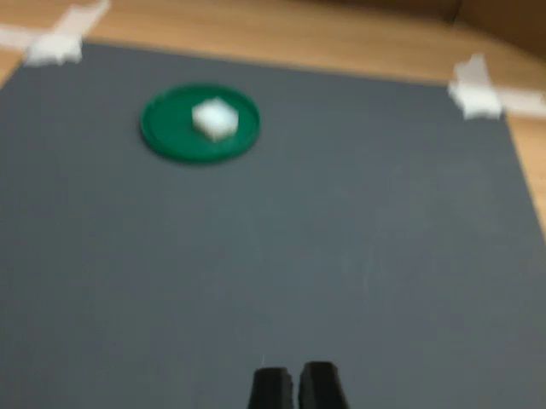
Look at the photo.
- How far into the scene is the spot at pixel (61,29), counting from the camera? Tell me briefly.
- The spot at pixel (61,29) sits 0.466 metres from the camera.
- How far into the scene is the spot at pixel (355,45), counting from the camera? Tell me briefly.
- The spot at pixel (355,45) sits 0.482 metres from the camera.
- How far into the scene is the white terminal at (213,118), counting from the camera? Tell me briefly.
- The white terminal at (213,118) sits 0.372 metres from the camera.
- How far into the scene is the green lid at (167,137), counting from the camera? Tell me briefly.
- The green lid at (167,137) sits 0.367 metres from the camera.
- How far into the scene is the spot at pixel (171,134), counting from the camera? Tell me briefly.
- The spot at pixel (171,134) sits 0.370 metres from the camera.
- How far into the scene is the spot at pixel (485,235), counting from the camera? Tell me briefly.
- The spot at pixel (485,235) sits 0.329 metres from the camera.
